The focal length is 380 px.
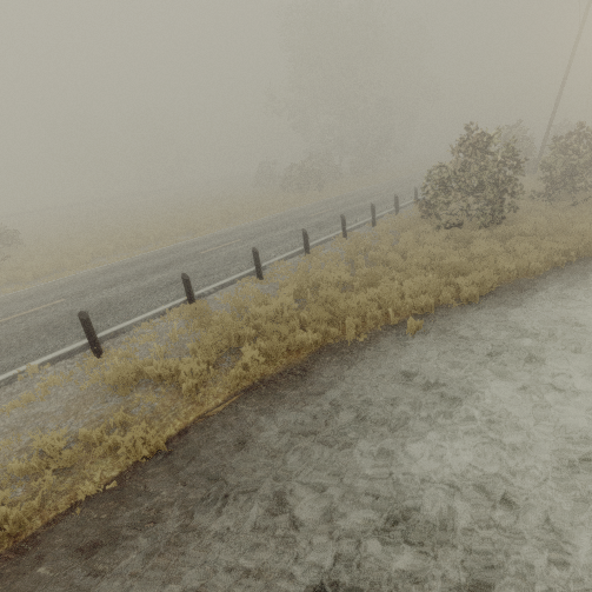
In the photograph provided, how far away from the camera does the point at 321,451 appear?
5.25 meters

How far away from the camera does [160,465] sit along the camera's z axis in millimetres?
5452

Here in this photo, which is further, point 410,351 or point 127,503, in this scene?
point 410,351

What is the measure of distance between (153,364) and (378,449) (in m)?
4.42

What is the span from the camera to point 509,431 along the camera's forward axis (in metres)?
5.10

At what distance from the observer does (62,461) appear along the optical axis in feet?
17.4

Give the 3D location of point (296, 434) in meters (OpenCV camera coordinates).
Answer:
(0.02, 2.11, 5.64)

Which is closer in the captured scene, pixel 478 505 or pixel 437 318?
pixel 478 505

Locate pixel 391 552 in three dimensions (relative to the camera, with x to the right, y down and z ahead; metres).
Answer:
(1.02, 2.72, 3.83)

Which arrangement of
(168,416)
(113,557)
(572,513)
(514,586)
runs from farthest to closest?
(168,416)
(113,557)
(572,513)
(514,586)

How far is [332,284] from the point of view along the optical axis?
9.96 meters

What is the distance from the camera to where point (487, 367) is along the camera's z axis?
6.53m

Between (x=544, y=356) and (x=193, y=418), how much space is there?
6.35 meters

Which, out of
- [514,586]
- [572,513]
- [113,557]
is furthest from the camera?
[113,557]

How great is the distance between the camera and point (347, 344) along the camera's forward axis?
789 cm

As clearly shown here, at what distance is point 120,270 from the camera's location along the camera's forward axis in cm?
1477

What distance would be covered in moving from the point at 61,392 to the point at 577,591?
8.15 metres

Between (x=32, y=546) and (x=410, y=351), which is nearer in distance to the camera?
(x=32, y=546)

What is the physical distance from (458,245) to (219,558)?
11615 mm

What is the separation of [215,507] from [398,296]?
265 inches

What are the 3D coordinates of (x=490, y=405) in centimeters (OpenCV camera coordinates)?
(305, 172, 564)
